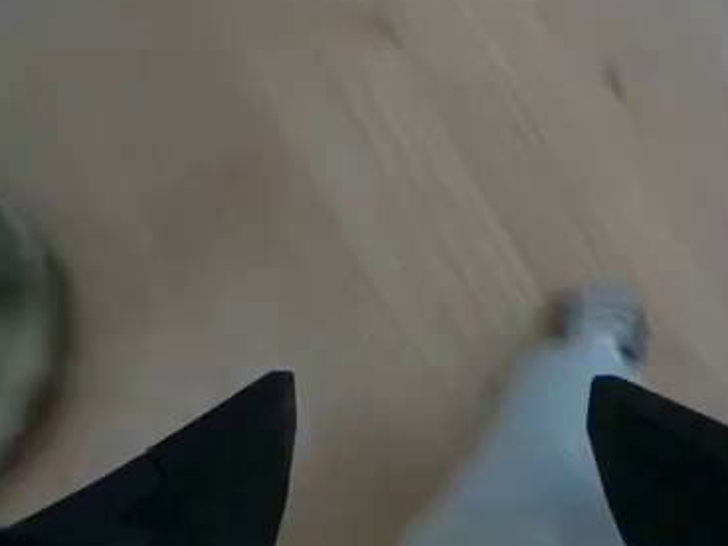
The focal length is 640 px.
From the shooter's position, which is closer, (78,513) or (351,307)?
(78,513)

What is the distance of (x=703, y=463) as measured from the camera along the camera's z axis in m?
0.073

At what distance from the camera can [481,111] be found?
7.25 inches

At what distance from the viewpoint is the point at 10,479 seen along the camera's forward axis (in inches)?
5.99

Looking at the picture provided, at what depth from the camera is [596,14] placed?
0.195m

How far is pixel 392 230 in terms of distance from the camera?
173 mm

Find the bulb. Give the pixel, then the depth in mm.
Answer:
(521, 497), 151 mm

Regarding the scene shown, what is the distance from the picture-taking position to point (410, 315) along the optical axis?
0.165 m

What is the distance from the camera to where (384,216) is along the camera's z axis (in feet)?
0.571

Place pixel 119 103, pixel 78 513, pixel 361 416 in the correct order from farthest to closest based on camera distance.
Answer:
pixel 119 103, pixel 361 416, pixel 78 513

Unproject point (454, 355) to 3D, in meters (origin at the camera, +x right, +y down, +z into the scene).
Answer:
(0.023, 0.021, 0.162)

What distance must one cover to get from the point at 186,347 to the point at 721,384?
13.5cm

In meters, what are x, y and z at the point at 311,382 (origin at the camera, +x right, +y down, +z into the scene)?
(-0.013, 0.027, 0.160)

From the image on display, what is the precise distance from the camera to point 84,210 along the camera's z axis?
6.88 inches

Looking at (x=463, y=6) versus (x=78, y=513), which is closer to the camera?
(x=78, y=513)

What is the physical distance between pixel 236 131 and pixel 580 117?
0.322 feet

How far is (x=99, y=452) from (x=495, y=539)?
9.6cm

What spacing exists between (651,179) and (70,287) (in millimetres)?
159
